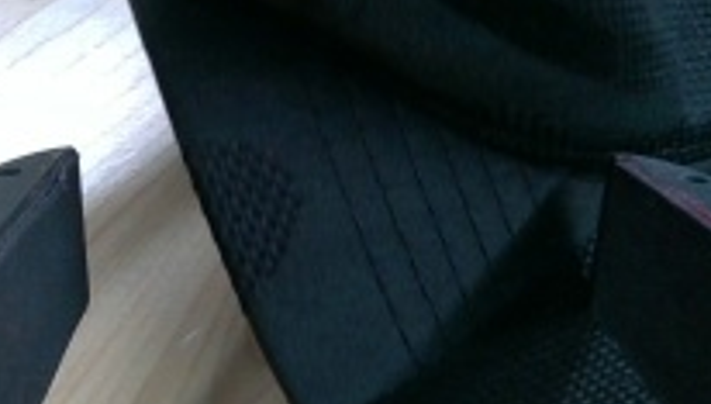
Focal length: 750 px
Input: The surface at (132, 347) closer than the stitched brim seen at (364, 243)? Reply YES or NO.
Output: NO
